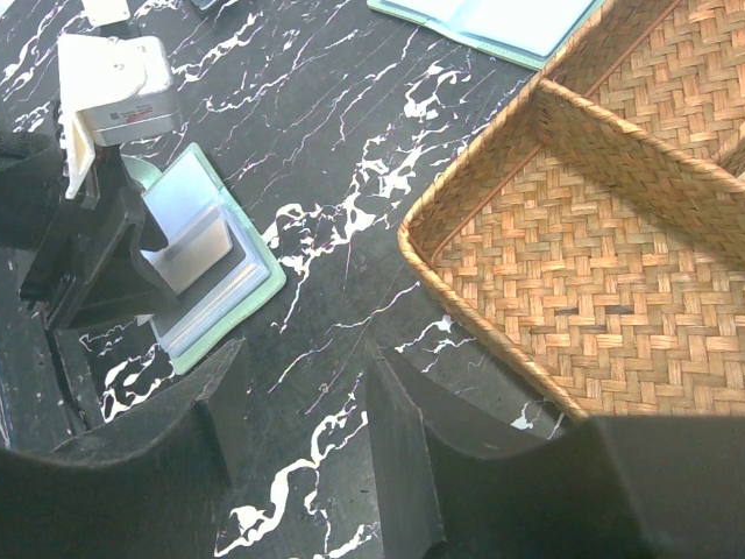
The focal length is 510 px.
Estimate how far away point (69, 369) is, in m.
0.41
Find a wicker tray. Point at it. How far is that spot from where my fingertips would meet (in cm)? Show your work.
Where the fingertips would meet: pixel (305, 349), depth: about 14.9 cm
Wicker tray: pixel (617, 273), depth: about 24.8 cm
Forward = object depth - fingertip depth = 24.8 - 14.9 = 9.9 cm
Right of the fingertips: about 15.3 cm
Down from the fingertips: about -2.5 cm
Straight-line distance = sqrt(forward^2 + right^2 + down^2) = sqrt(9.9^2 + 15.3^2 + (-2.5)^2) = 18.4 cm
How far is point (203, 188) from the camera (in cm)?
38.3
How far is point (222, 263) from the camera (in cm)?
33.8
